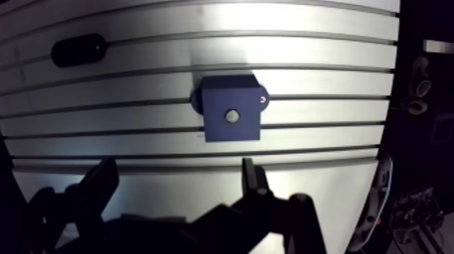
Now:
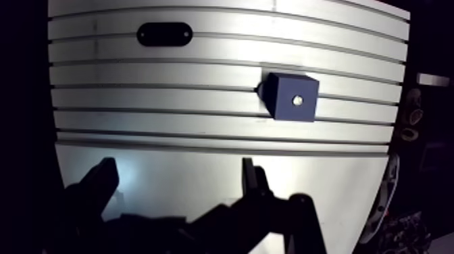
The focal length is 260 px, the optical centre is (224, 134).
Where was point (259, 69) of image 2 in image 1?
[190, 74]
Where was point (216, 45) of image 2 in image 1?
[135, 53]
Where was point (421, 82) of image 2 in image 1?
[428, 49]
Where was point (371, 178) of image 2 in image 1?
[356, 188]
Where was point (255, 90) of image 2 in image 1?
[188, 100]
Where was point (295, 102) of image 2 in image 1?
[229, 118]
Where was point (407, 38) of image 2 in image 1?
[397, 10]
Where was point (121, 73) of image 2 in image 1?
[50, 98]
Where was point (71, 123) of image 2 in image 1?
[21, 151]
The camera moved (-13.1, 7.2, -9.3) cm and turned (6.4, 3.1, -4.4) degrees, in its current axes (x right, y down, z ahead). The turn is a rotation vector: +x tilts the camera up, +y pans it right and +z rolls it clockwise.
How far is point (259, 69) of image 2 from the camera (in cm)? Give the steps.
Match in image 1: (190, 74)
Lens distortion: small
Corrected for the turn = (190, 74) rotated by (-6.4, -3.1, 4.4) degrees = (180, 101)
Disparity in x = 180 − 259 = -79 px
Pixels from centre = 180 − 224 = -44 px
Depth = (focal length × move right − pixels from centre × move ahead) / disparity = (260 × (-13.1) − (-44) × (-9.3)) / (-79) = (-3406 − 409.2) / (-79) = -3815.2 / (-79) = 48.3 cm
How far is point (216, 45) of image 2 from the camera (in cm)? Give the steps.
Match in image 1: (135, 53)
Lens distortion: too large to triangulate
Estimated depth ≈ 45.8 cm
